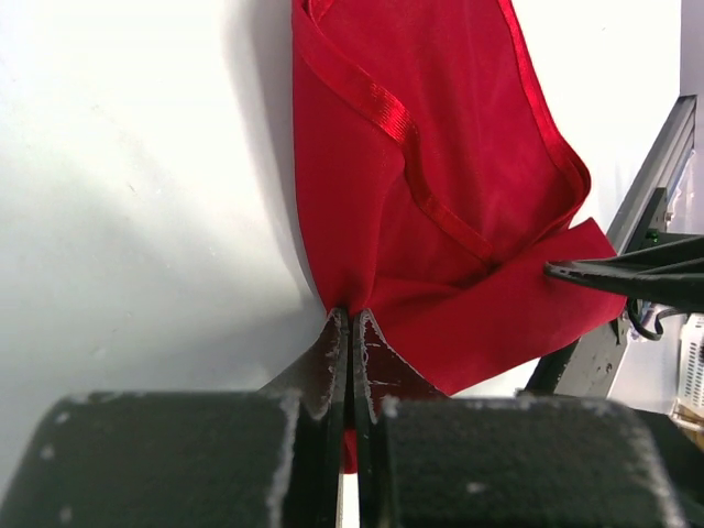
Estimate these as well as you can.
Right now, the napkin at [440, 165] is 0.082 m from the gripper tips.
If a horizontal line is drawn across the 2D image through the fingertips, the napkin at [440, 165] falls above it.
